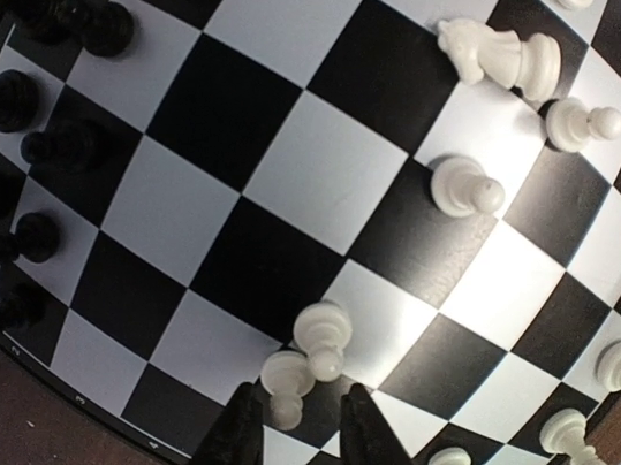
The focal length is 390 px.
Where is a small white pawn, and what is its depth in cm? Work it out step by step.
Pixel: (324, 329)
Edge pixels: (304, 352), (351, 327)
Apparent size = sqrt((351 - 304)^2 + (352 - 327)^2) = 53 px
Actual size: about 1.4 cm
Depth = focal length * actual size / apparent size = 390 * 1.4 / 53 = 10.3 cm
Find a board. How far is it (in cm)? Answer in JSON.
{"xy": [282, 105], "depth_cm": 9.7}
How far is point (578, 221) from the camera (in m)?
0.098
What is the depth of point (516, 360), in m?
0.106
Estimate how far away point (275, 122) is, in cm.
9.7
